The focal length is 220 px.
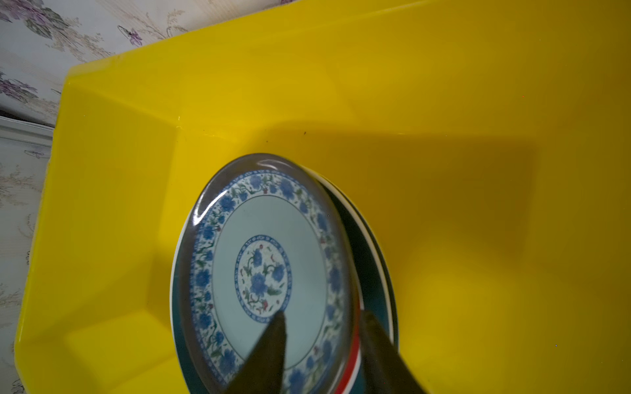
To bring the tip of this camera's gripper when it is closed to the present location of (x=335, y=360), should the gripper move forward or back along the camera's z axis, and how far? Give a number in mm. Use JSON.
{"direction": "forward", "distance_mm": 19}

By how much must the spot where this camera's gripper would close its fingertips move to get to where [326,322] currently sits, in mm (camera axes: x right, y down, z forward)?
(5, 17, 31)

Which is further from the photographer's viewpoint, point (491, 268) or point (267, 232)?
point (267, 232)

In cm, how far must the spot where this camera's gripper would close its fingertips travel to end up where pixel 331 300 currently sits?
3.2

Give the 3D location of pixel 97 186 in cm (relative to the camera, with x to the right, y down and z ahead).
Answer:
(-21.7, -0.8, 21.5)

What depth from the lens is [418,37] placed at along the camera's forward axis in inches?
2.79

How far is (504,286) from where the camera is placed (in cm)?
11.7

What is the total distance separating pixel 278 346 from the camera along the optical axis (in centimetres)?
8.2

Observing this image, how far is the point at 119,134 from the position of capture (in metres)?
0.222

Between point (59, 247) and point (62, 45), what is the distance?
11.17 inches

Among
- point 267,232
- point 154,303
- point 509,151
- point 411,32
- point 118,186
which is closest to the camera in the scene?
point 411,32

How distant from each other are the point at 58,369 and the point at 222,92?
249mm

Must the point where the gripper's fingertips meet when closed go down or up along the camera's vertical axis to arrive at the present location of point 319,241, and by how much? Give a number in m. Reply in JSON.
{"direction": "up", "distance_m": 0.025}

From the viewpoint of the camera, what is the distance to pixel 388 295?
0.332 feet

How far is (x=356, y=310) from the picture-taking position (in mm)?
103

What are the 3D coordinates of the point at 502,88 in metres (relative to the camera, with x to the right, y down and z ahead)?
(0.070, -0.038, 0.084)

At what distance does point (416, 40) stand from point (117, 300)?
0.328 meters

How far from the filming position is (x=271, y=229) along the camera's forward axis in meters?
0.152

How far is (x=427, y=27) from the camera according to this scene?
6.7cm

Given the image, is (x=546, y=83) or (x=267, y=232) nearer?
(x=546, y=83)

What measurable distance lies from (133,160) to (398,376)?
292mm

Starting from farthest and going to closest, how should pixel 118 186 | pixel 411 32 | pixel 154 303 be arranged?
pixel 154 303 > pixel 118 186 > pixel 411 32

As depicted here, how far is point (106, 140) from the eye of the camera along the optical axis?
21.5 cm

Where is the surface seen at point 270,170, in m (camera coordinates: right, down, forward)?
(-0.032, -0.015, 0.145)

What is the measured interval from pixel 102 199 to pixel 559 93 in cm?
33.6

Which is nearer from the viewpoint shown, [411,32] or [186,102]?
[411,32]

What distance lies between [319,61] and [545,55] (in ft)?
0.244
